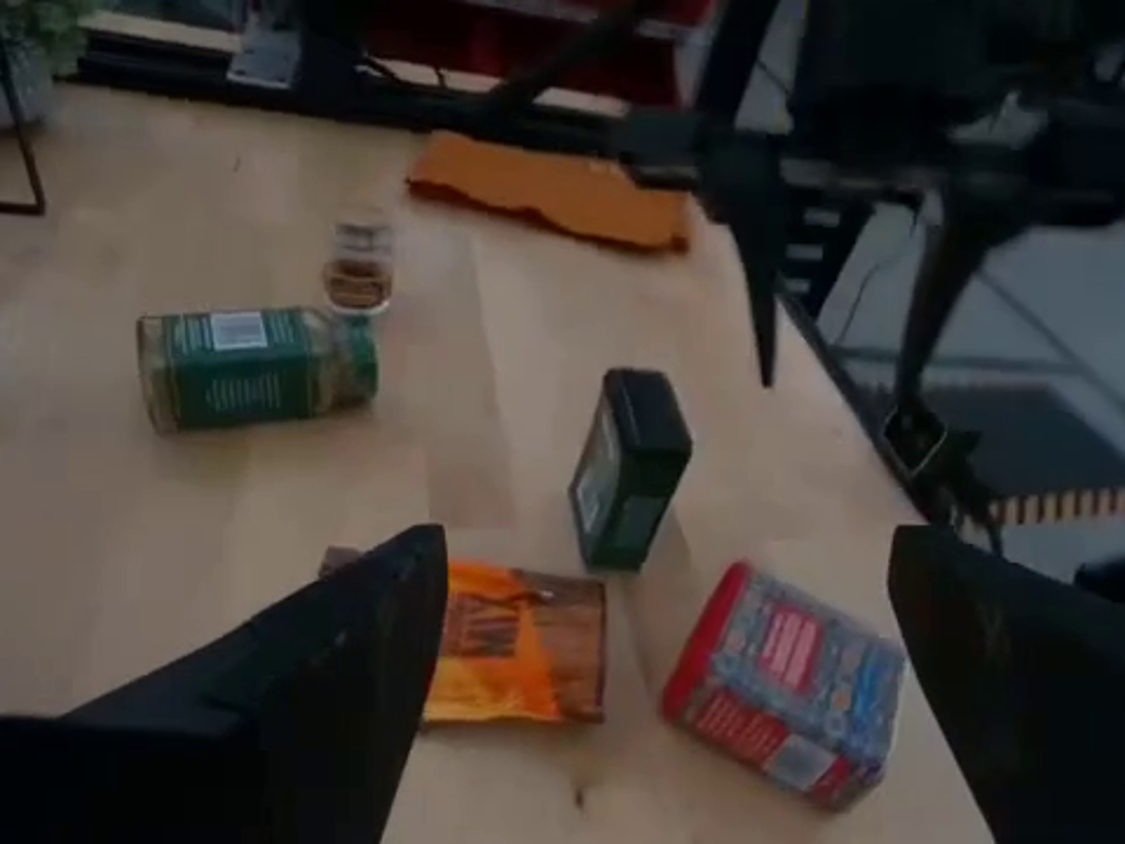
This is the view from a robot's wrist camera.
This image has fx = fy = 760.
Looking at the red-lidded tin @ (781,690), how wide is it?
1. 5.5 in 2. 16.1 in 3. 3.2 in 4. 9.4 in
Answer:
3. 3.2 in
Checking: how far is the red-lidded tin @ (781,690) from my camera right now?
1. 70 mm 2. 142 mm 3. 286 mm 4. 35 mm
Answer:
3. 286 mm
